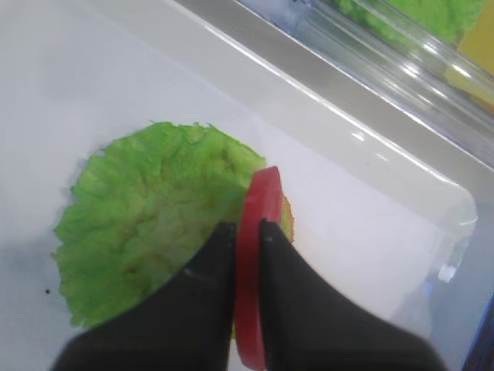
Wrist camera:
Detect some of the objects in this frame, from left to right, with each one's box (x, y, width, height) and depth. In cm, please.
1. clear plastic container: [0, 0, 494, 371]; 23.9 cm
2. green lettuce leaf: [53, 122, 213, 205]; 19.2 cm
3. clear plastic container: [241, 0, 253, 166]; 20.7 cm
4. green lettuce leaf: [326, 0, 160, 45]; 23.0 cm

